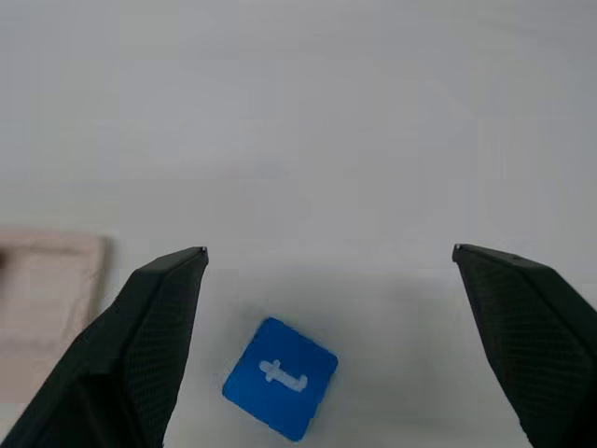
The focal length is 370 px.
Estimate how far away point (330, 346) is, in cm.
13.6
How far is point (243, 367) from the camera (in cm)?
12.3
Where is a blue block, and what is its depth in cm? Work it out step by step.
Position in the image: (281, 377)
Edges: (258, 418), (307, 339)
Size in pixels = √((307 - 258)² + (418 - 339)²) = 93 px
True size ≈ 3.0 cm
Distance from the camera = focal length · true size / size in pixels = 370 · 3.0 / 93 = 11.9 cm
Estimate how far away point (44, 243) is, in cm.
14.4
